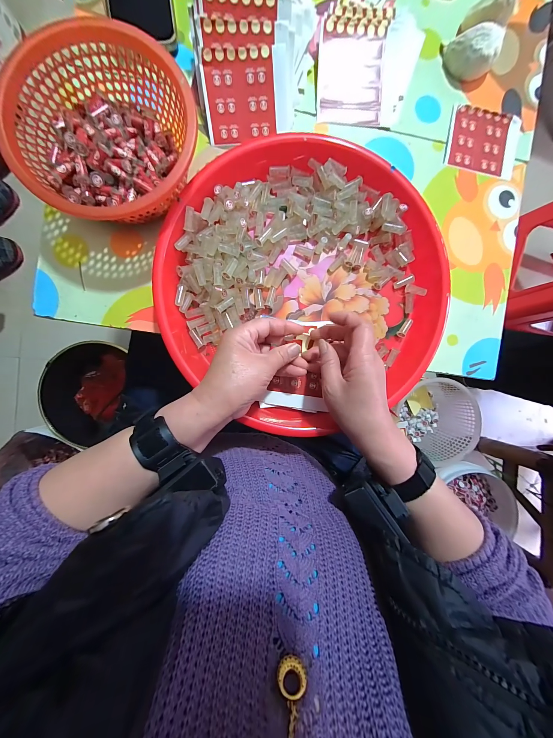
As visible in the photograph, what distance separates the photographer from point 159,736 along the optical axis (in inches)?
4.33

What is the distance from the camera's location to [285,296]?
316 millimetres

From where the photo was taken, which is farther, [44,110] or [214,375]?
[44,110]

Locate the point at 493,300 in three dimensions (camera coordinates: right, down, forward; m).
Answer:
(0.293, -0.092, 0.340)

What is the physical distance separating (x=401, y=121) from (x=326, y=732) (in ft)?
1.854

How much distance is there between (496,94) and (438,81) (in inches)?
3.34

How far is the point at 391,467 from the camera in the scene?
23.4cm

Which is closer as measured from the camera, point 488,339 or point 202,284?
point 202,284

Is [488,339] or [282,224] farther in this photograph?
[488,339]

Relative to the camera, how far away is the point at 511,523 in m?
0.668

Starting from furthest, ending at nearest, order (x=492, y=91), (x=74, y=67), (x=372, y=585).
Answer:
1. (x=492, y=91)
2. (x=74, y=67)
3. (x=372, y=585)

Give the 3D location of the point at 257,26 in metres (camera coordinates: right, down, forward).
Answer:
(-0.020, -0.366, 0.269)

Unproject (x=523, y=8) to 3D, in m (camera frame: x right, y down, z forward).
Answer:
(0.340, -0.496, 0.346)

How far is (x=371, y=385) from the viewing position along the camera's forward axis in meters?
0.233

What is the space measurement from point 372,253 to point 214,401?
267mm

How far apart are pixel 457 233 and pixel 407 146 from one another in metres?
0.131

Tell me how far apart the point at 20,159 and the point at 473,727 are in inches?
20.05

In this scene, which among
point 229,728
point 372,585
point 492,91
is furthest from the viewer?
point 492,91

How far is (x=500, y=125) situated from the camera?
1.112 ft

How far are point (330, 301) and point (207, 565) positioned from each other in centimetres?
28.9

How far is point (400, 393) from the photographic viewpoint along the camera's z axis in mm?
292

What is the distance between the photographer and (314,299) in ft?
1.041

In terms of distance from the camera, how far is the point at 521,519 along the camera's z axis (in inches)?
27.57
